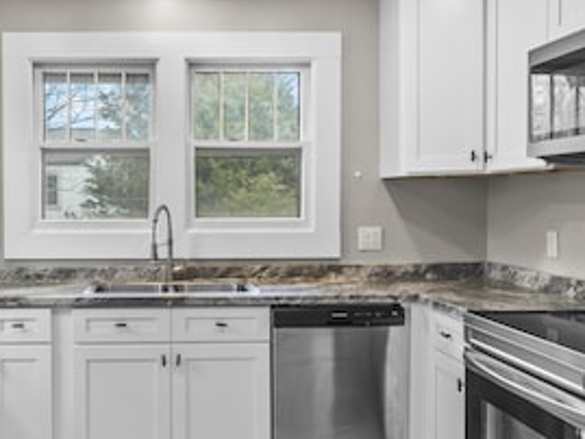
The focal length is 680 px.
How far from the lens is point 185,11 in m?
3.55

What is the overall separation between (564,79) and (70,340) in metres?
2.16

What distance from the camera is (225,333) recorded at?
3.07 meters

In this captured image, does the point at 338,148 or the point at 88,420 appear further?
the point at 338,148

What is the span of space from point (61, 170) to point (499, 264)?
2.34 metres

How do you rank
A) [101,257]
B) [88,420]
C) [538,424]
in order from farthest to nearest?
[101,257], [88,420], [538,424]

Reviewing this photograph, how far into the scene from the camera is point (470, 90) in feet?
10.7

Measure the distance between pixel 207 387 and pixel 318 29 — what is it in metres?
1.95

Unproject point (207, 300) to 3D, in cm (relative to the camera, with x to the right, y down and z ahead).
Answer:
(-39, 36, 303)

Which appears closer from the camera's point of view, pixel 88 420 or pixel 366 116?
pixel 88 420

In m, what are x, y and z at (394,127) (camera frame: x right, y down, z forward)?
(0.49, -0.47, 3.55)

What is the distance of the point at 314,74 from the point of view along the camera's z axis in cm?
370

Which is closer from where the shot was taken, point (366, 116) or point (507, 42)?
point (507, 42)

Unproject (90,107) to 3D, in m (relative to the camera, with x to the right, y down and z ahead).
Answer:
(-1.11, -0.61, 3.58)

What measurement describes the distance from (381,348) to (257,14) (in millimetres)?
1832

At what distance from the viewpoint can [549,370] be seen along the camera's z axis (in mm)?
2065

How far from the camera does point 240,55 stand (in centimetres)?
361

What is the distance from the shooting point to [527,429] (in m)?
2.24

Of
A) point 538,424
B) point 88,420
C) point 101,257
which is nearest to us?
point 538,424

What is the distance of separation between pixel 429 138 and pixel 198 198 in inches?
48.1

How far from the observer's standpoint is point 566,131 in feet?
7.53

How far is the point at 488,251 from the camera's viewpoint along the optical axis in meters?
3.85

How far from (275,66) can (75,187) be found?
1.28 meters
